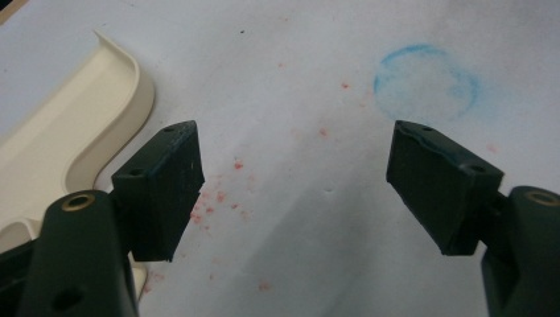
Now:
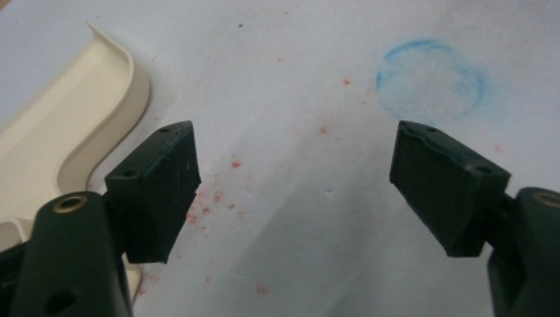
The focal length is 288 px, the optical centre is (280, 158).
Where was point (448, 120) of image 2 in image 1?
[443, 122]
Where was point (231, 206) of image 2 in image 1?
[234, 206]
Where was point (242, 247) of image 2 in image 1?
[245, 246]
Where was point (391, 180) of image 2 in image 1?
[388, 179]
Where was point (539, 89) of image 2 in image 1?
[530, 91]
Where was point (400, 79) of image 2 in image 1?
[397, 83]
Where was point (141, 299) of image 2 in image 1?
[147, 296]
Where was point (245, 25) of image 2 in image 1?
[246, 32]
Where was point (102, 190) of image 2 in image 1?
[108, 189]
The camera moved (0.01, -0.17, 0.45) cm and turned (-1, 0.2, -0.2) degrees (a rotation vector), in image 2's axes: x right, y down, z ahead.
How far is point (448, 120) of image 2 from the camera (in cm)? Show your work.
Same point in image 1: (443, 122)
Lens distortion: small
Corrected for the turn = (443, 122) rotated by (1, -0.2, 0.2) degrees = (442, 118)
Parallax in x = 442 - 448 = -6 px, too small to triangulate
Depth by eye ≈ 12.3 cm
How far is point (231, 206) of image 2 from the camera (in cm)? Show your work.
Same point in image 1: (234, 206)
Lens distortion: small
Corrected for the turn = (234, 206) rotated by (1, -0.2, 0.2) degrees = (233, 201)
Parallax in y = 201 - 206 = -5 px, too small to triangulate
Depth by eye ≈ 13.3 cm
